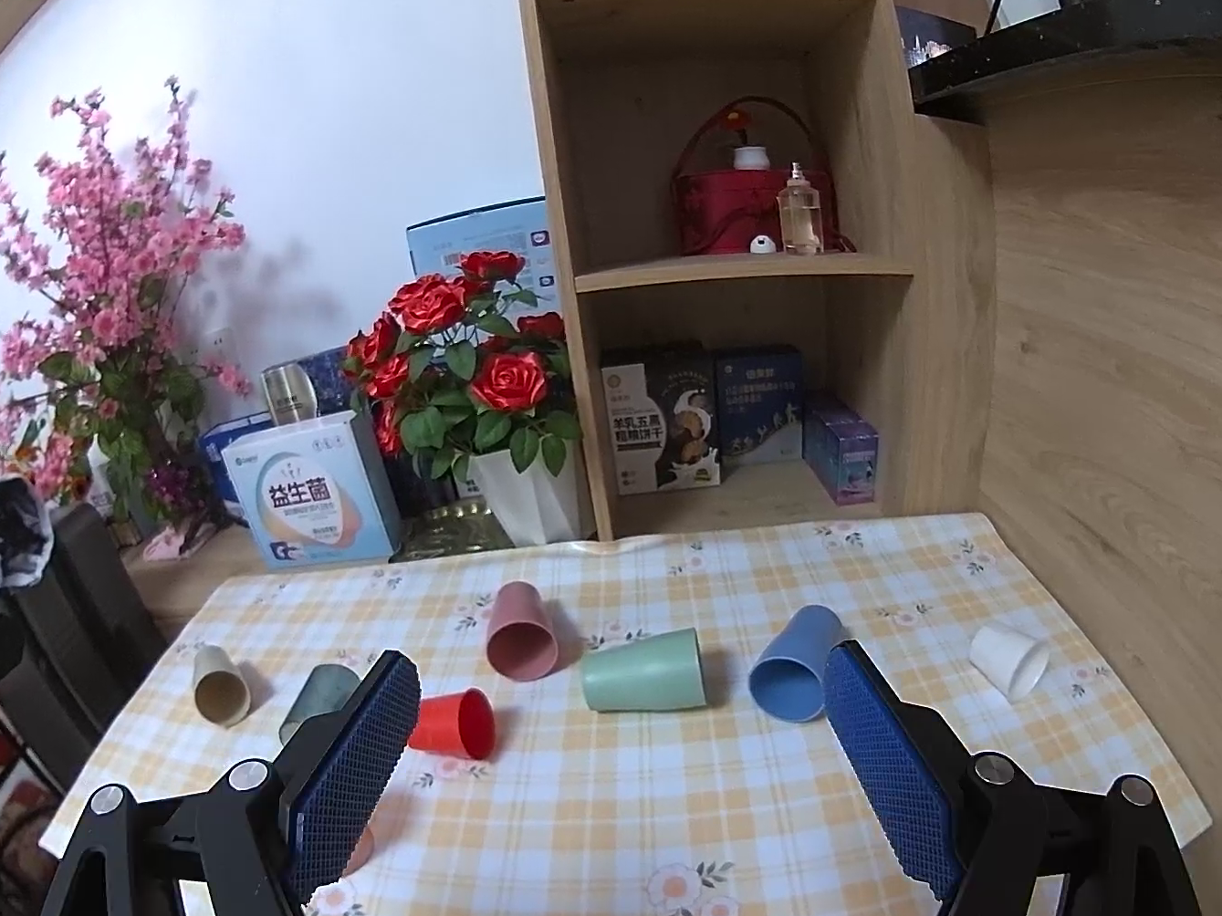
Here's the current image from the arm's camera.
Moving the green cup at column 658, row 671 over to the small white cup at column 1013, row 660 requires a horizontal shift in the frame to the right.
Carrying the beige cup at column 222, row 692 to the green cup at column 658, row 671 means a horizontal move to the right in the frame.
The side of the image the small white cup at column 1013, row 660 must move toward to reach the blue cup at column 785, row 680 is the left.
